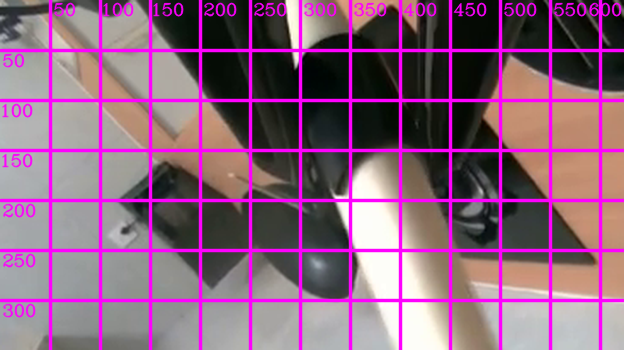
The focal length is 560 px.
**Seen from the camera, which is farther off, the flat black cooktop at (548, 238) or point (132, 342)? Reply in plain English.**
Comparing how far the flat black cooktop at (548, 238) and point (132, 342) are from the camera, the farther is point (132, 342).

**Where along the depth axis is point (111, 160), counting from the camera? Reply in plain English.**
Looking through the camera, point (111, 160) is about 196.8cm away.

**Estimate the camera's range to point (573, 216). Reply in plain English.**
Point (573, 216) sits 67.2cm from the camera.

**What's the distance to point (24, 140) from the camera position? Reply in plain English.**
Point (24, 140) has a depth from the camera of 189.9cm.

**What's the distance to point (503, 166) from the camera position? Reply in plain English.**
The range from the camera to point (503, 166) is 70.1cm.

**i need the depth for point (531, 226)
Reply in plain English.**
In camera coordinates, point (531, 226) has a depth of 73.7cm.

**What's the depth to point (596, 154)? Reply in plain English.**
Point (596, 154) lies at roughly 56.8cm from the camera.

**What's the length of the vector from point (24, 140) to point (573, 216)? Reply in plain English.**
The distance from point (24, 140) to point (573, 216) is 173.9cm.

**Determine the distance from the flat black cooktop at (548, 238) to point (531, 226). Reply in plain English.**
Measured in 3D, the distance from the flat black cooktop at (548, 238) to point (531, 226) is 2.7cm.

